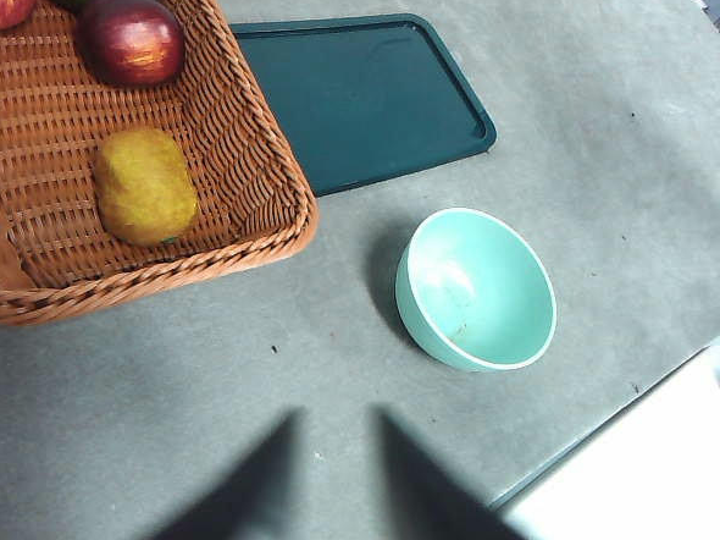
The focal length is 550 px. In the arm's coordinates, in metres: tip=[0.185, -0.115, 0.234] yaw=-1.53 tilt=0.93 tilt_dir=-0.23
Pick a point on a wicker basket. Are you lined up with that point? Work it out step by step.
Wicker basket: at (258, 225)
Where the gripper would land if lowered vertically: (203, 534)
Offset right in the image ≈ 0.007 m
Offset up in the image ≈ 0.179 m
Image right, in the arm's axes = (cos(yaw), sin(yaw)) = (cos(-1.53), sin(-1.53)) = (0.041, -0.999)
Image up, in the arm's axes = (-sin(yaw), cos(yaw)) = (0.999, 0.041)
Move = offset right * image right + offset up * image up = 0.007 * (0.041, -0.999) + 0.179 * (0.999, 0.041) = (0.179, 0.000) m
Goal = tip + move = (0.185, -0.115) + (0.179, 0.000) = (0.364, -0.115) m
Distance to move = sqrt(0.179^2 + 0.000^2) = 0.179 m
Lined up (within 0.02 m)? 0.179 >= 0.02, so no
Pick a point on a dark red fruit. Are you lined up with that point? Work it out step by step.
Dark red fruit: at (133, 39)
Where the gripper would land if lowered vertically: (203, 534)
Offset right in the image ≈ -0.085 m
Offset up in the image ≈ 0.266 m
Image right, in the arm's axes = (cos(yaw), sin(yaw)) = (cos(-1.53), sin(-1.53)) = (0.041, -0.999)
Image up, in the arm's axes = (-sin(yaw), cos(yaw)) = (0.999, 0.041)
Move = offset right * image right + offset up * image up = -0.085 * (0.041, -0.999) + 0.266 * (0.999, 0.041) = (0.262, 0.096) m
Goal = tip + move = (0.185, -0.115) + (0.262, 0.096) = (0.447, -0.019) m
Distance to move = sqrt(0.262^2 + 0.096^2) = 0.279 m
Lined up (within 0.02 m)? 0.279 >= 0.02, so no
